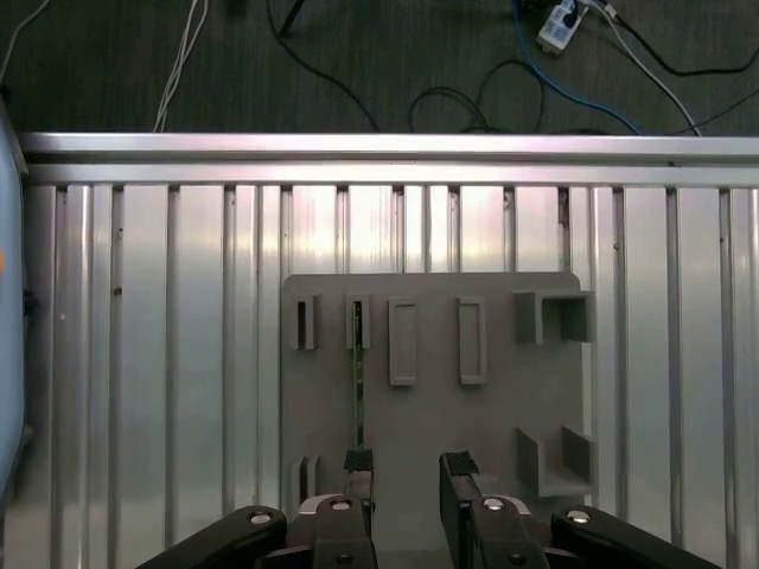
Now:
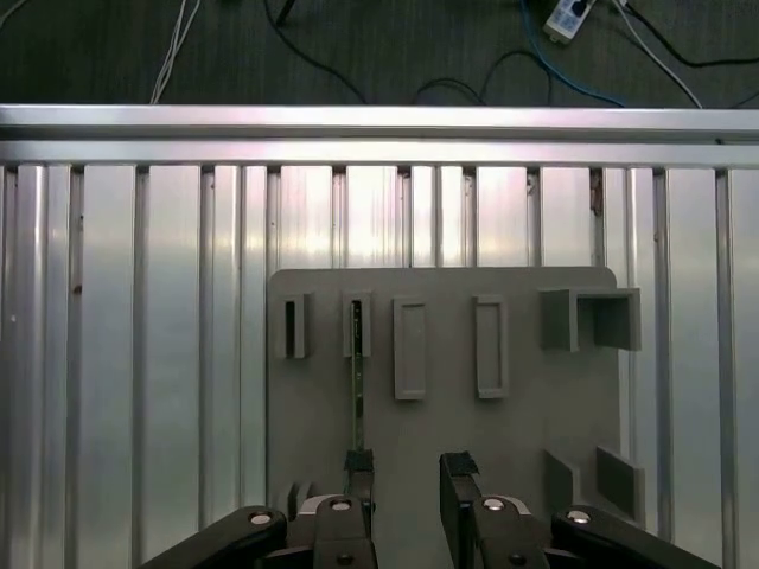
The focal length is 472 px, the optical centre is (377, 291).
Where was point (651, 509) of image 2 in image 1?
[608, 480]
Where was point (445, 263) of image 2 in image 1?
[433, 269]
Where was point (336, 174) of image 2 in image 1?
[339, 192]
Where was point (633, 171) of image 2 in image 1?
[596, 189]
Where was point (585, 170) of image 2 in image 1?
[553, 188]
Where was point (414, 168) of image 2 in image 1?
[406, 187]
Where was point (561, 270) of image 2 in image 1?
[532, 275]
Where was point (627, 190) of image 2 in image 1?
[590, 206]
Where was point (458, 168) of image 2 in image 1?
[444, 187]
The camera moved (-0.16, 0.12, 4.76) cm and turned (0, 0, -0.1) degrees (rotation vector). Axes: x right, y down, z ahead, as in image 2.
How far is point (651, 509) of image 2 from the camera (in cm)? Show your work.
Same point in image 1: (608, 480)
Lens distortion: small
Without the rotation = (608, 480) rotated by (0, 0, 0.1) degrees = (608, 480)
Shift in x = 608 - 651 = -43 px
Pixels from centre = 608 - 377 = 231 px
Depth = (focal length * move right - pixels from centre * move ahead) / shift = (472 * (-0.16) - 231 * 4.76) / (-43) = (-75.52 - 1099.56) / (-43) = -1175.08 / (-43) = 27.3 cm
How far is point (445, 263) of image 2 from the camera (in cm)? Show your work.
Same point in image 1: (433, 269)
Lens distortion: small
Without the rotation = (433, 269) rotated by (0, 0, 0.1) degrees = (433, 269)
Shift in x = 433 - 445 = -12 px
Pixels from centre = 433 - 377 = 56 px
Depth = (focal length * move right - pixels from centre * move ahead) / shift = (472 * (-0.16) - 56 * 4.76) / (-12) = (-75.52 - 266.56) / (-12) = -342.08 / (-12) = 28.5 cm
